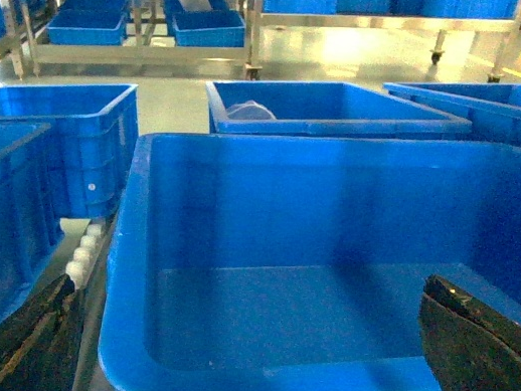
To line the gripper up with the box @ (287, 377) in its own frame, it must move 5.4 cm down.
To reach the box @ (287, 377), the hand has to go right.
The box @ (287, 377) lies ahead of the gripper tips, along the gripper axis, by 1.5 cm.
